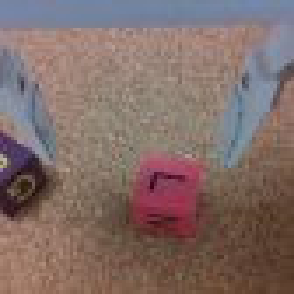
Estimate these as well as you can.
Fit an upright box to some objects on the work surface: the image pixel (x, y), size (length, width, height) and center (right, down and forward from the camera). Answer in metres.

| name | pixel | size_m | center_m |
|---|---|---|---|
| red letter cube | [166, 194] | [0.035, 0.034, 0.035] | [0.014, 0.031, 0.222] |

